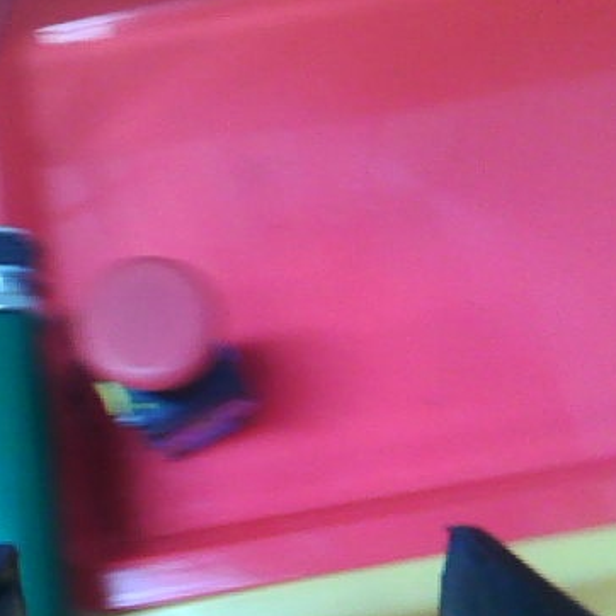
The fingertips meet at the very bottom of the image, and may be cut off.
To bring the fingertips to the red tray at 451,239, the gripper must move 3.1 inches to the right, 0.3 inches up and 8.3 inches forward.
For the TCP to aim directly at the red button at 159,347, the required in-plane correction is 0.8 inches to the left and 0.0 inches up.
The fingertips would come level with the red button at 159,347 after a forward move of 4.3 inches.
